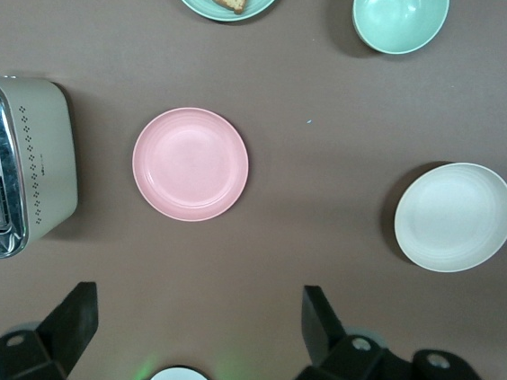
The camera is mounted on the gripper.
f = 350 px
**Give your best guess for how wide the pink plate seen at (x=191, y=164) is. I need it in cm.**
20.2 cm.

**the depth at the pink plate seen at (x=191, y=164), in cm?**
61.6 cm.

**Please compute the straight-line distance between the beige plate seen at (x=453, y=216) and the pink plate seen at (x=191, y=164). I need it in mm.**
463 mm.

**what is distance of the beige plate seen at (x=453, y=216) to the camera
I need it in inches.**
23.5 in.

